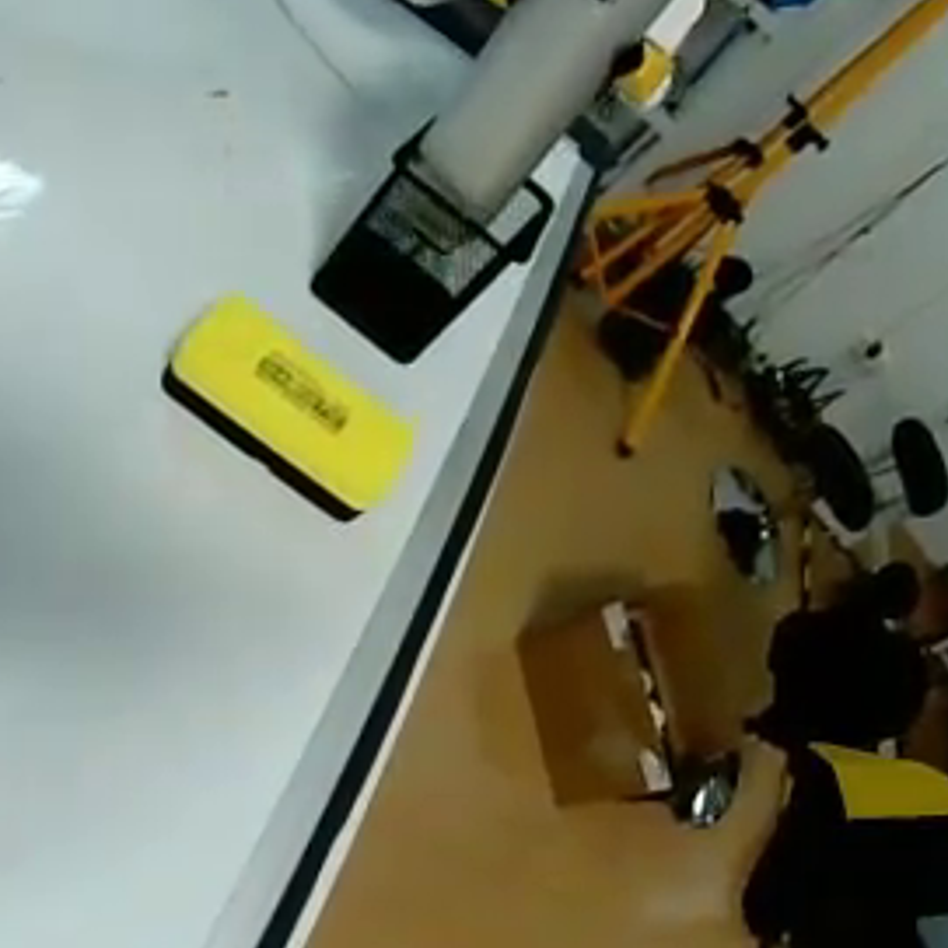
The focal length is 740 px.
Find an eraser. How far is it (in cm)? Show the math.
Pixel: (288, 407)
Edges: (185, 327), (393, 487)
Apparent span = sqrt((393 - 185)^2 + (487 - 327)^2) = 262 px
True span: about 11.4 cm
Distance = focal length * true span / apparent span = 740 * 11.4 / 262 = 32.2 cm
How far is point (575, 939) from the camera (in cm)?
110.3
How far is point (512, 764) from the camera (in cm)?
122.7
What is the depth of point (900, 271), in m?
2.123
